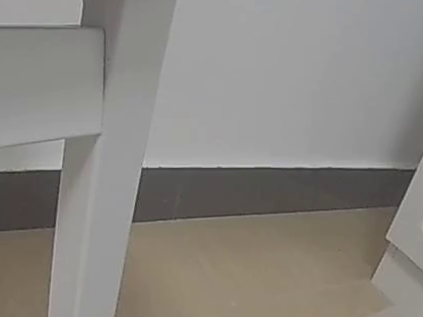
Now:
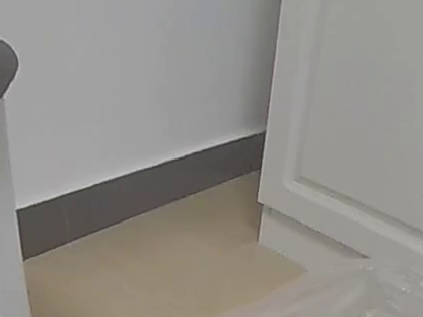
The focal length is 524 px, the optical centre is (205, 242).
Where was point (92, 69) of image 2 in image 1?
[254, 45]
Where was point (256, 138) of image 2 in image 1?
[401, 173]
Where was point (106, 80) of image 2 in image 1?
[264, 61]
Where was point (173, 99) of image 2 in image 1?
[327, 103]
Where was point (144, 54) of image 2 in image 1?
[311, 46]
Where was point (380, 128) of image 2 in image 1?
out of view
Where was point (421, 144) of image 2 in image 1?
out of view
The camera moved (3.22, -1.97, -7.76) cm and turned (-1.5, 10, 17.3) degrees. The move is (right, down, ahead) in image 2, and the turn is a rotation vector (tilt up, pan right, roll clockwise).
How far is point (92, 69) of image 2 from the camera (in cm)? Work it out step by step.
In image 1: (254, 45)
Lens distortion: too large to triangulate
Depth ≈ 78.3 cm
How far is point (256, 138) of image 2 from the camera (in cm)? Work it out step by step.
In image 1: (401, 173)
Lens distortion: too large to triangulate
Depth ≈ 114.5 cm
